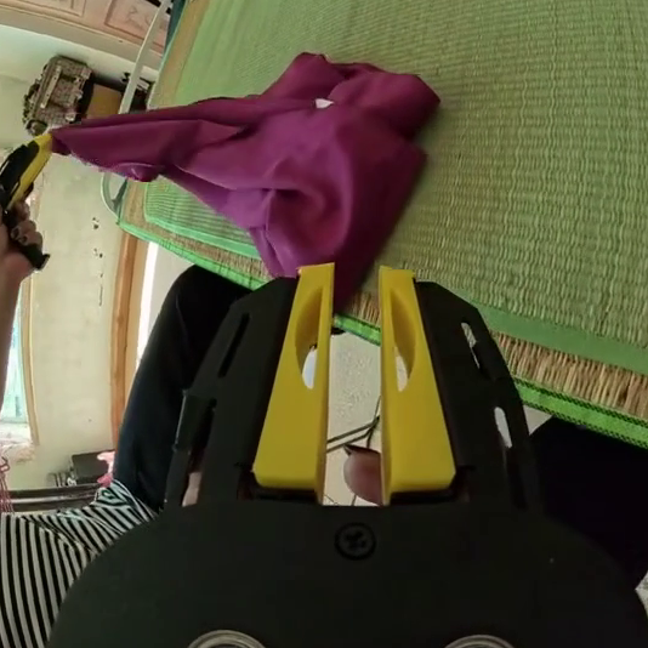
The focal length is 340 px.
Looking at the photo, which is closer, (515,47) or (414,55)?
(515,47)

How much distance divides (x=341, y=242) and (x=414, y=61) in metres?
0.17

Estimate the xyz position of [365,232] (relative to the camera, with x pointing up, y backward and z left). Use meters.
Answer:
(0.066, -0.239, -0.030)

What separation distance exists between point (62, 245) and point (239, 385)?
3.27 meters

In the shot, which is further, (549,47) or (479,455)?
(549,47)

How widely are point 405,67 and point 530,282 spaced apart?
0.20 metres

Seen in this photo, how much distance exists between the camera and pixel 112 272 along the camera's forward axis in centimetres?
278.5

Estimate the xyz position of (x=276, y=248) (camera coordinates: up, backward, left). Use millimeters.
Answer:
(61, -271, 40)

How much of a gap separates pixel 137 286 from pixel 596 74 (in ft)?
10.69

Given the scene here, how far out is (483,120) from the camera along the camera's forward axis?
0.601 ft

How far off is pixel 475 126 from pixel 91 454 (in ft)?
13.13

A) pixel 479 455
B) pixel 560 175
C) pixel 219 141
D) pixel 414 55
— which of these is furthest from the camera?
pixel 219 141

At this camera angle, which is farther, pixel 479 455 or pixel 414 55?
pixel 414 55

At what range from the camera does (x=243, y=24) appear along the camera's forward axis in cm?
46.6

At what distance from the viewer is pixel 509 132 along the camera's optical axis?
0.565 ft

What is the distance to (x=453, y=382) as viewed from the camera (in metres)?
0.08

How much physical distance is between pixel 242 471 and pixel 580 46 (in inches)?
10.88

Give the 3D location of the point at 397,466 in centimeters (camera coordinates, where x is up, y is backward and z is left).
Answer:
(-2.9, -6.5, -1.4)

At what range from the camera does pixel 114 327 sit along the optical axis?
2948mm

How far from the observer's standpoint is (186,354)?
0.45m

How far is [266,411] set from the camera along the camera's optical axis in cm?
7.5

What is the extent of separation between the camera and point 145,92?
176.9 centimetres

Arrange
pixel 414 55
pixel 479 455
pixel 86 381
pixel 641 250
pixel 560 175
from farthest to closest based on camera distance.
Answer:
1. pixel 86 381
2. pixel 414 55
3. pixel 560 175
4. pixel 641 250
5. pixel 479 455
